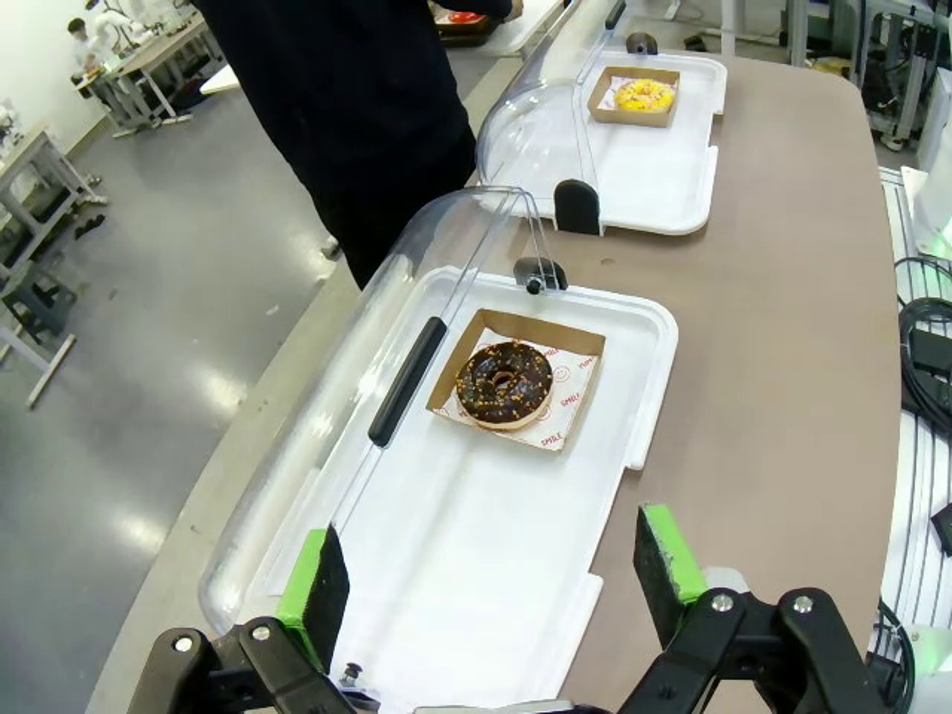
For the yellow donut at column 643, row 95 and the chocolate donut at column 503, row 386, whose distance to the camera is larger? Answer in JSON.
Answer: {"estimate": "yellow donut"}
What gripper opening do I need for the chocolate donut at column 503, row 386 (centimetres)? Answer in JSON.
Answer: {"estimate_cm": 9}
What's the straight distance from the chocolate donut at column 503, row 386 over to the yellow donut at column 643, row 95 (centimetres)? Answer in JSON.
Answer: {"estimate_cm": 52}
